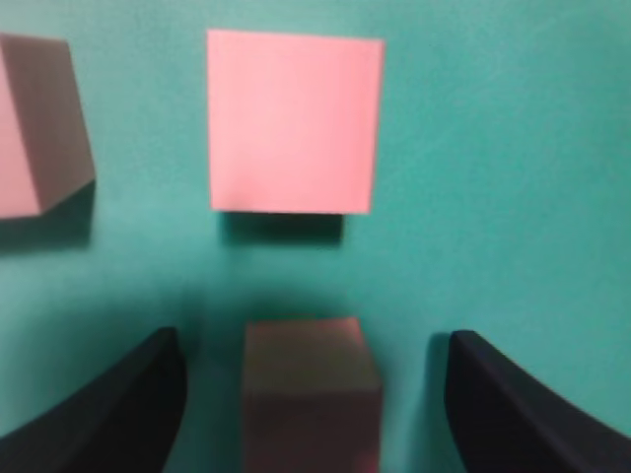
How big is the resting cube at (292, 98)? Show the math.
Actual span ≈ 3.1 cm
Endpoints: (287, 212), (296, 35)
Apparent span = √((296 - 287)² + (212 - 35)²) = 177 px
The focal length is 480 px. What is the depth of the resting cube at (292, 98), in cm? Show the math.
Depth = focal length × actual span / apparent span = 480 × 3.1 / 177 = 8.4 cm
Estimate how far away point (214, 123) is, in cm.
8.5
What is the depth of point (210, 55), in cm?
8.1
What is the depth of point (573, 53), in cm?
11.6
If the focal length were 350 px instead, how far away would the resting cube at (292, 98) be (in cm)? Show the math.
Depth = focal length × actual span / apparent span = 350 × 3.1 / 177 = 6.1 cm
